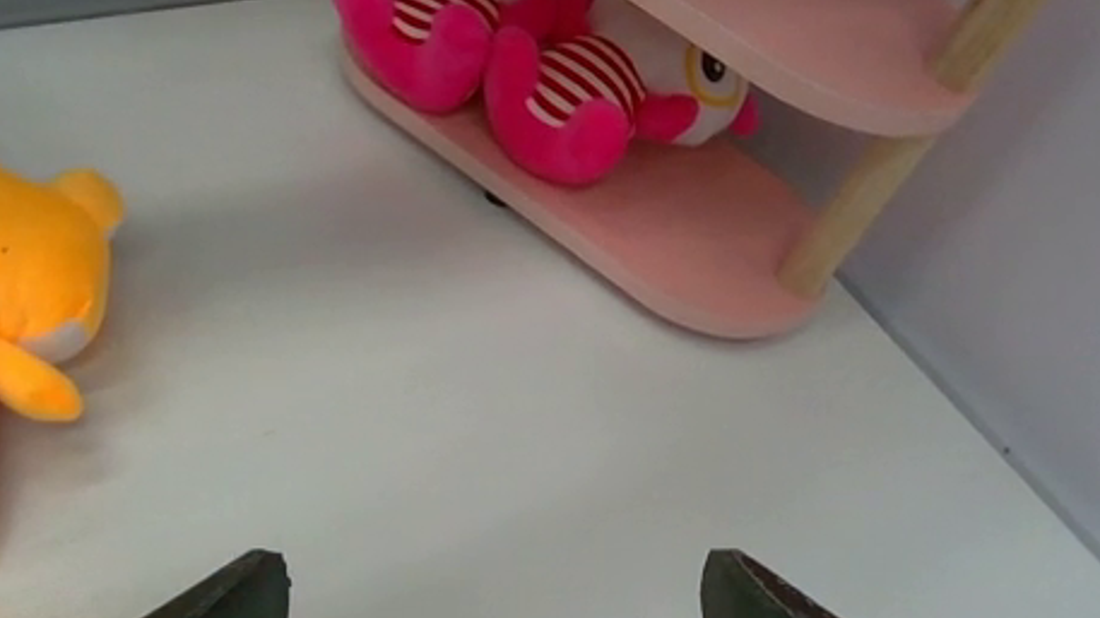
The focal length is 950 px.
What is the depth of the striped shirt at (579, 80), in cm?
61.8
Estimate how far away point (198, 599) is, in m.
0.117
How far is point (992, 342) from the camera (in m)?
0.644
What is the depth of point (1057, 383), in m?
0.617
